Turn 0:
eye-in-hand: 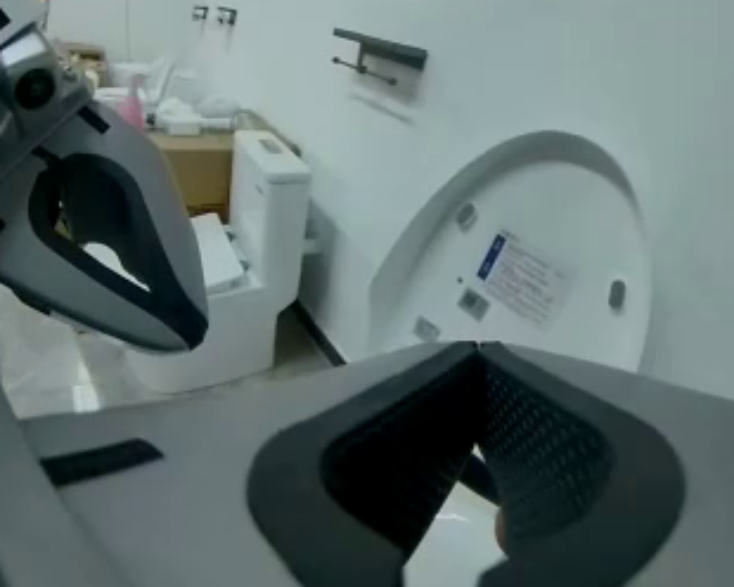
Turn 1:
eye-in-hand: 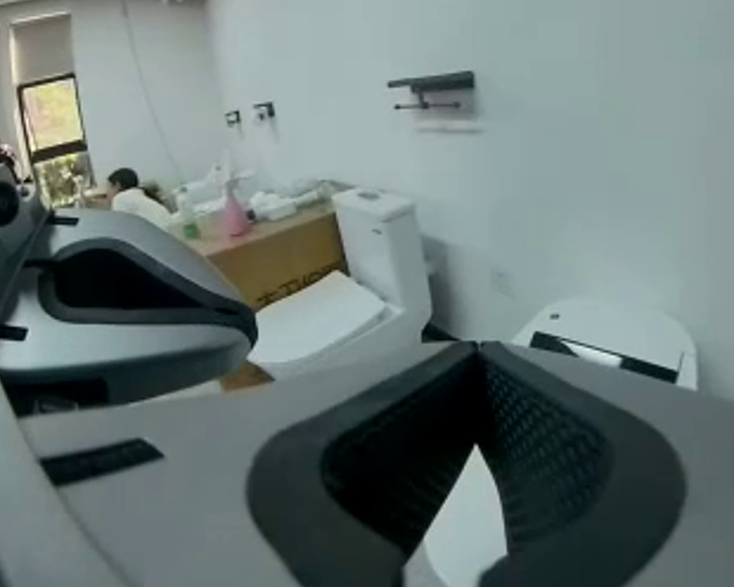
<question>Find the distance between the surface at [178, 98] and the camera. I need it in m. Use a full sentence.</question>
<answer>The camera sees the surface at [178, 98] at a depth of 3.854 meters.</answer>
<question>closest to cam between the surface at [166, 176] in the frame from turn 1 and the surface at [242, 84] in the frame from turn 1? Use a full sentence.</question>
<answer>Of the two, the surface at [166, 176] in the frame from turn 1 and the surface at [242, 84] in the frame from turn 1, the one nearest the camera is the surface at [242, 84] in the frame from turn 1.</answer>
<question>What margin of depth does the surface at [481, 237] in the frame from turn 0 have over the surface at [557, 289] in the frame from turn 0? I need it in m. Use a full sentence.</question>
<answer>Seen from the camera, the surface at [481, 237] in the frame from turn 0 lies further off than the surface at [557, 289] in the frame from turn 0 by about 0.073 meters.</answer>
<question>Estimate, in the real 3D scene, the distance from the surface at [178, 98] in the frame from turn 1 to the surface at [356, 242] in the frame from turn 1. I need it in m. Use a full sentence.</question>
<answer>The vector from the surface at [178, 98] in the frame from turn 1 to the surface at [356, 242] in the frame from turn 1 has a length of 3.955 meters.</answer>
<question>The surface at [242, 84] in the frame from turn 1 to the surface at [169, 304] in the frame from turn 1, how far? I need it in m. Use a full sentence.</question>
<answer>The surface at [169, 304] in the frame from turn 1 lies at a distance from the surface at [242, 84] in the frame from turn 1 of about 3.359 meters.</answer>
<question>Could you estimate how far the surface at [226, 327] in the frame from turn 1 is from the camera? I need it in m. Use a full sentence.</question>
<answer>Measured from the camera, the surface at [226, 327] in the frame from turn 1 is 0.152 meters away.</answer>
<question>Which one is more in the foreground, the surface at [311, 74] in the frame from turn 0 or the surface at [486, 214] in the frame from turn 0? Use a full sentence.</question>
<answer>Comparing how far the surface at [311, 74] in the frame from turn 0 and the surface at [486, 214] in the frame from turn 0 are from the camera, the nearer is the surface at [486, 214] in the frame from turn 0.</answer>
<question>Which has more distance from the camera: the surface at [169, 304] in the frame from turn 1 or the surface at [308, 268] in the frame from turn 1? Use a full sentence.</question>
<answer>Comparing how far the surface at [308, 268] in the frame from turn 1 and the surface at [169, 304] in the frame from turn 1 are from the camera, the farther is the surface at [308, 268] in the frame from turn 1.</answer>
